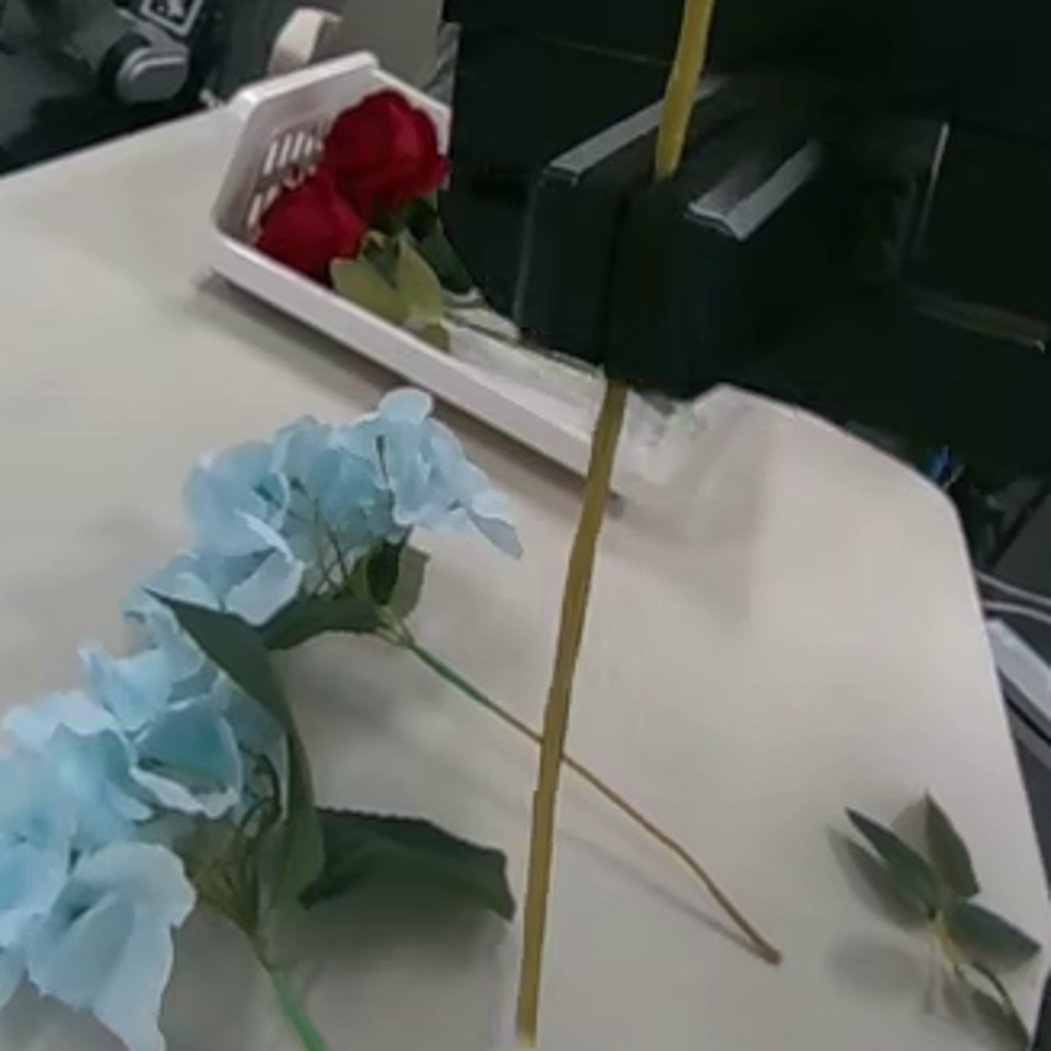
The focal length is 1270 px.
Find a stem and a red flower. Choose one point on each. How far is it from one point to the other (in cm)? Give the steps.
Stem: pixel (287, 997), depth ~ 39.2 cm
Red flower: pixel (374, 155), depth ~ 85.2 cm
Gap across the image ~ 34.5 cm
Depth gap = 85.2 - 39.2 = 46.0 cm
Straight-line distance = sqrt(gap across the image**2 + depth gap**2) = sqrt(34.5**2 + 46.0**2) = 57.5 cm
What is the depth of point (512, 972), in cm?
45.3
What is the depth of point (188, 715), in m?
0.370
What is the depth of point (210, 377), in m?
0.709
